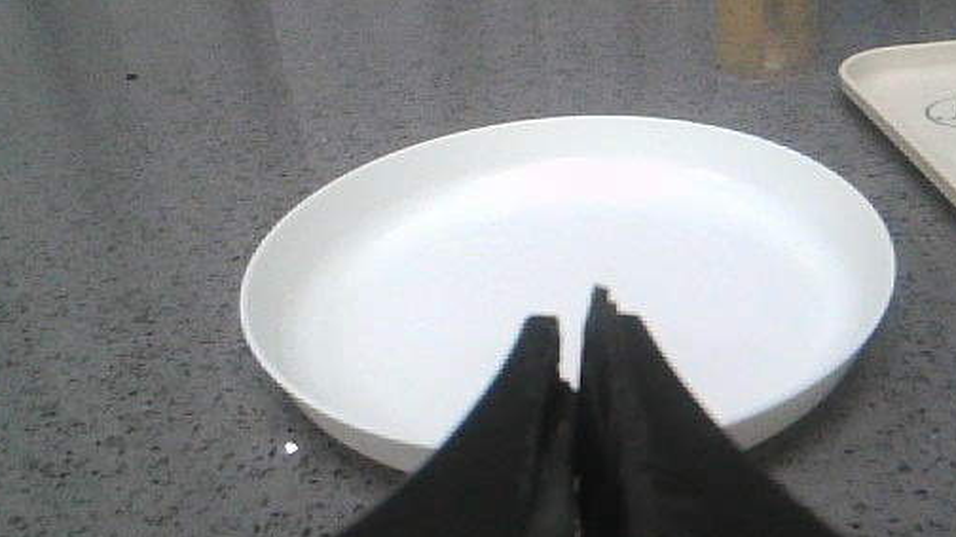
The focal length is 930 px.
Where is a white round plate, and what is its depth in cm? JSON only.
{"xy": [551, 270], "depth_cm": 29.6}
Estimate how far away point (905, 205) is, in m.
0.325
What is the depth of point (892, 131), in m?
0.355
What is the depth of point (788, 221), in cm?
30.6
